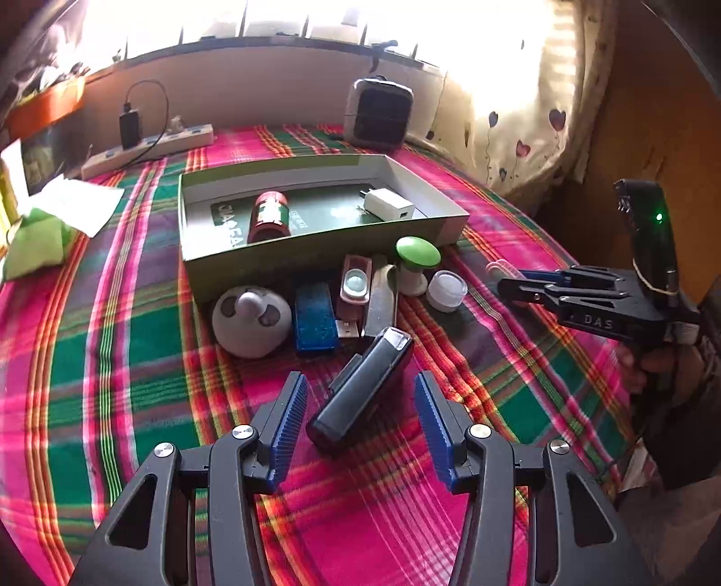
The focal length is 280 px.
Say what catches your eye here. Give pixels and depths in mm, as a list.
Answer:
- white charger (388, 203): 249 mm
- black flashlight (360, 392): 115 mm
- grey round gadget (252, 318): 137 mm
- green-capped jar (417, 261): 181 mm
- green open box (324, 252): 181 mm
- red-capped bottle (270, 216): 177 mm

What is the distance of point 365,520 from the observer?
0.10 m

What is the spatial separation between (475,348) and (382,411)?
3.25 inches

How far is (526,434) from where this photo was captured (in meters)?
0.14

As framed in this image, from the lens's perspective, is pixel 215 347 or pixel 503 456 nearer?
pixel 503 456

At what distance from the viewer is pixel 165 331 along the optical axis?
0.14 meters

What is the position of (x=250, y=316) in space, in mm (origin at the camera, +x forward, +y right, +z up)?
(137, -57, -5)

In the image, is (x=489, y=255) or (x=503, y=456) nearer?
(x=503, y=456)

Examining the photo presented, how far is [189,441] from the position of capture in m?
0.10

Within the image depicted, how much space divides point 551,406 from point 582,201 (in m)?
0.97

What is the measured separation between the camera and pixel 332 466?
0.11 m

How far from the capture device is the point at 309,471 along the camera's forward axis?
109 mm

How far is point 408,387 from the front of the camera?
0.491 ft

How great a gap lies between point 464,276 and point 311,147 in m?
0.33

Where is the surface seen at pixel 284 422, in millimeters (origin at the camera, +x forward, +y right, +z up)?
(82, -24, -37)

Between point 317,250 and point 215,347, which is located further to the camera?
point 317,250

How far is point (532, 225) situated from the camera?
0.38 m

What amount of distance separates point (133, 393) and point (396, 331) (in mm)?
150
